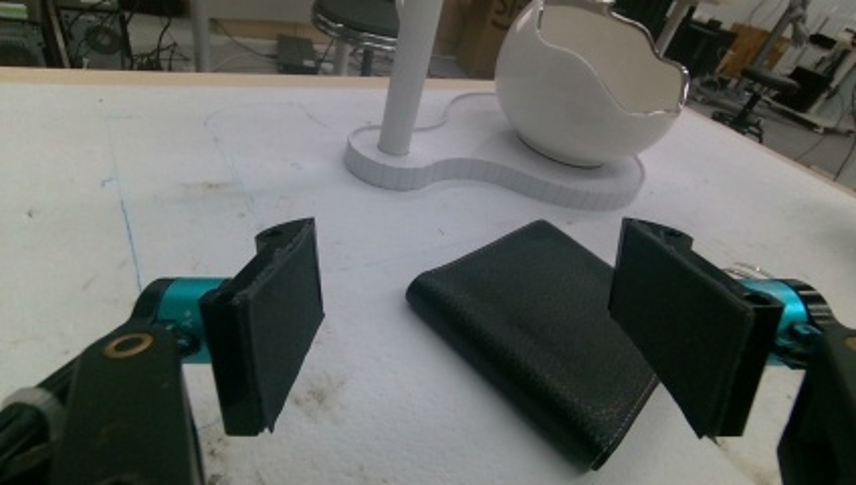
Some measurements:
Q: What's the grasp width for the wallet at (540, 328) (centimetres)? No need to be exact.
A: 10 cm.
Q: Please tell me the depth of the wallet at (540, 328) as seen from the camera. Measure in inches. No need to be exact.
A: 7 in.
